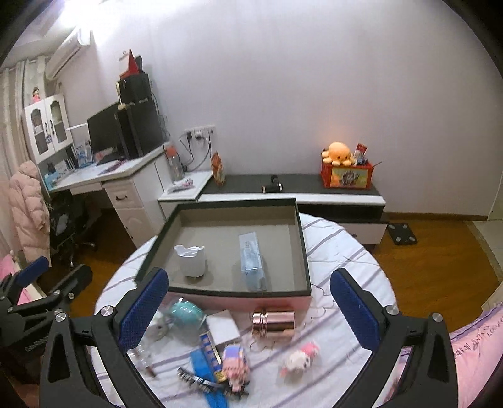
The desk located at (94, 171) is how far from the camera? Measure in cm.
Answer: about 113.7 centimeters
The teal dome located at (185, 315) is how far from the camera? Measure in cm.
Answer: about 23.0 centimeters
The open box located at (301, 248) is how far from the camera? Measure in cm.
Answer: about 30.9 centimeters
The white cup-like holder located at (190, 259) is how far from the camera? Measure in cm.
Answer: about 30.9 centimeters
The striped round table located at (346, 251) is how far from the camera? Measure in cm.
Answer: about 33.7 centimeters
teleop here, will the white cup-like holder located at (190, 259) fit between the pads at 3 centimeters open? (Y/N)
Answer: N
